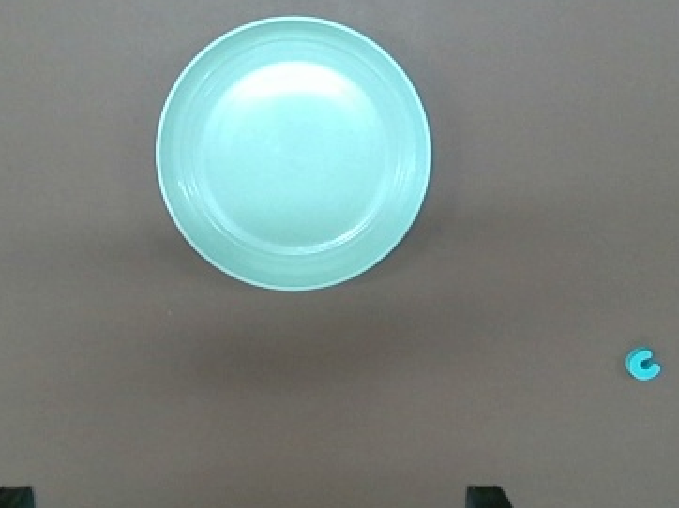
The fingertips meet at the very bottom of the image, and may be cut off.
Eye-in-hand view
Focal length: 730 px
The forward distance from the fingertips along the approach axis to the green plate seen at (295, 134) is 15.1in.
